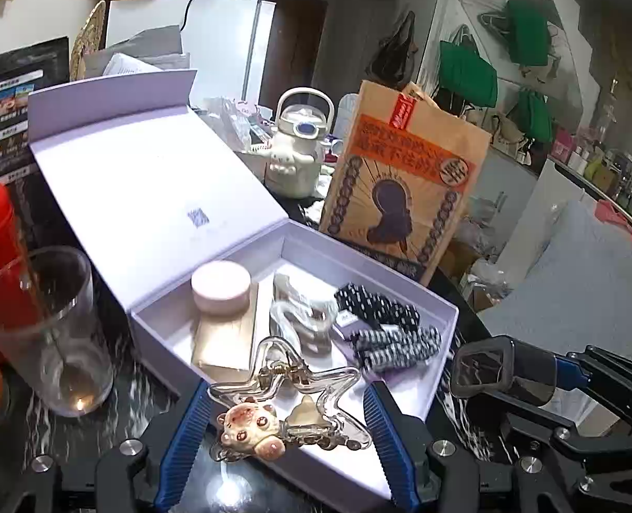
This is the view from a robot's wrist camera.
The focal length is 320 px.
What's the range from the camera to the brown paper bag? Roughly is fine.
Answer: The camera is 343 mm from the brown paper bag.
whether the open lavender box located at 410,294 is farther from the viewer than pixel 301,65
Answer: No
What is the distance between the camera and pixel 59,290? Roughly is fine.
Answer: Around 183 mm.
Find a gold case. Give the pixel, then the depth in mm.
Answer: 223,340, 229 mm
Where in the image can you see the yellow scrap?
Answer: I don't see the yellow scrap anywhere in the frame.
